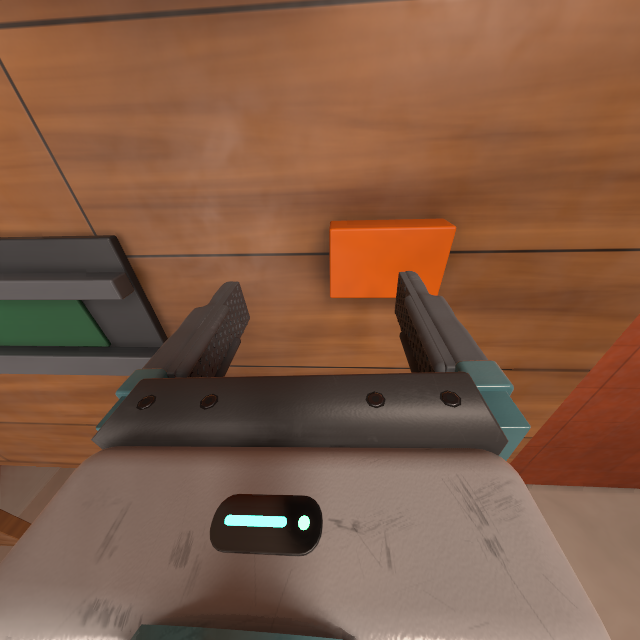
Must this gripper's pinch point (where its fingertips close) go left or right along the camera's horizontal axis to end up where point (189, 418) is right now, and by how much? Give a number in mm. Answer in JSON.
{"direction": "left", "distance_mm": 32}

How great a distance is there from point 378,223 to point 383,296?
58 mm

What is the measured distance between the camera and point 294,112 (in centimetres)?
15.9

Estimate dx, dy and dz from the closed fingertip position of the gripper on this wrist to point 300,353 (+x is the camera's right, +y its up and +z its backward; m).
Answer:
(-0.022, -0.054, -0.129)

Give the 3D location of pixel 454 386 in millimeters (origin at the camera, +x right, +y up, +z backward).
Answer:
(34, -17, -61)

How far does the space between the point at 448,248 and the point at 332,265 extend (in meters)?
0.09

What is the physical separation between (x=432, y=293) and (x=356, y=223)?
8.4 cm

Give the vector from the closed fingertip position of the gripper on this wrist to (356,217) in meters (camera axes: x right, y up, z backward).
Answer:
(0.030, 0.067, -0.041)

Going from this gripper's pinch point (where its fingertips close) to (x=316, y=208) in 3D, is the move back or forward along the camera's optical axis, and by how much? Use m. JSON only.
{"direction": "forward", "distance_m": 0.039}

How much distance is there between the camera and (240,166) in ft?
0.58

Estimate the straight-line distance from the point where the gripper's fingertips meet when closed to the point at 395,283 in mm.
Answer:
78

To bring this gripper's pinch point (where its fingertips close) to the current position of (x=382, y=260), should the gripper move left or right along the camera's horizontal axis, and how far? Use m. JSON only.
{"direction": "right", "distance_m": 0.049}

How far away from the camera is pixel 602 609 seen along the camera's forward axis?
1.56 m

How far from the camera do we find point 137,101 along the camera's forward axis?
160 millimetres

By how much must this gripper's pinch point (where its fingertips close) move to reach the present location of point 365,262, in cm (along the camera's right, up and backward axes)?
(3.6, 3.0, -3.5)

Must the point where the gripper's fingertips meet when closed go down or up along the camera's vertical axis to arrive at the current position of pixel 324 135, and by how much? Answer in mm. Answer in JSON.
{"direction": "up", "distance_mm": 111}

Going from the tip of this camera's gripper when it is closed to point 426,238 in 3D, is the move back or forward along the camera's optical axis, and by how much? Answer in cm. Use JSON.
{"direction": "forward", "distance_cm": 2.3}

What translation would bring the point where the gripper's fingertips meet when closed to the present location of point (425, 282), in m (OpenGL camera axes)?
(0.086, 0.015, -0.042)

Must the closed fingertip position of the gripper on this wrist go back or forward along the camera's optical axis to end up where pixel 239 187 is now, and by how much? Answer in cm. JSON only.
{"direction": "forward", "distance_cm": 3.3}

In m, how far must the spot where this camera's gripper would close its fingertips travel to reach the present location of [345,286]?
0.05
